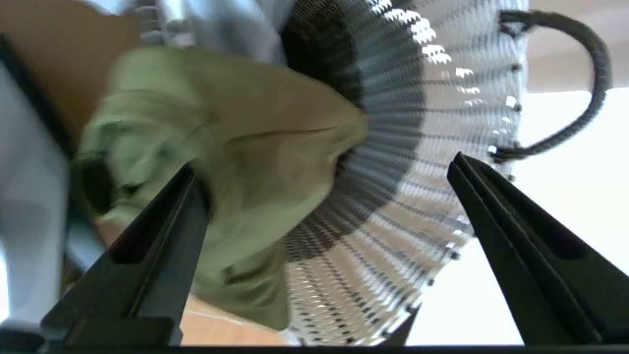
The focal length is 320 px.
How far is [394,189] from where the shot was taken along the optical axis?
466 millimetres

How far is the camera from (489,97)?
0.364 meters

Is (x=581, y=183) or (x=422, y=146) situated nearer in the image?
(x=422, y=146)

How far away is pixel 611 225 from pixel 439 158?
466 mm

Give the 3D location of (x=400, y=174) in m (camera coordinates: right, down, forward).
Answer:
(0.126, -0.006, 0.472)

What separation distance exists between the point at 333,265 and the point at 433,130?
0.749ft

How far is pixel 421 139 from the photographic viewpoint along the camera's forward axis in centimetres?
46.5

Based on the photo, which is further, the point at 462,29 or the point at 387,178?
the point at 387,178

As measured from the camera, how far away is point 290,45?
664 millimetres

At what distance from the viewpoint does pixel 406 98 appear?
19.57 inches

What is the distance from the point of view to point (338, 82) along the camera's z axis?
0.642 meters

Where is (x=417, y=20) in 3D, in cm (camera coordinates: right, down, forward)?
(14.1, -21.8, 44.0)

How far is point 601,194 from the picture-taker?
0.652 meters

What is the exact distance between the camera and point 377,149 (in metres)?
0.537

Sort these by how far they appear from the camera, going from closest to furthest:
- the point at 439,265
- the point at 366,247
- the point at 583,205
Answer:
1. the point at 439,265
2. the point at 366,247
3. the point at 583,205

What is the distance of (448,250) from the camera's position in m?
0.342

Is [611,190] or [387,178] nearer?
[387,178]

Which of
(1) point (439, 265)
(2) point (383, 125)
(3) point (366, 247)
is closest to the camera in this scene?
(1) point (439, 265)

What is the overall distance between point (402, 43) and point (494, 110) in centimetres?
18.6

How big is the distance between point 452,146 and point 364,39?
261mm

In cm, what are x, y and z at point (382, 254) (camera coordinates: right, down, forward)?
(8.5, 9.3, 39.8)

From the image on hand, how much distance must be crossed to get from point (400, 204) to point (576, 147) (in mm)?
557

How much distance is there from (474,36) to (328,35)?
310 millimetres
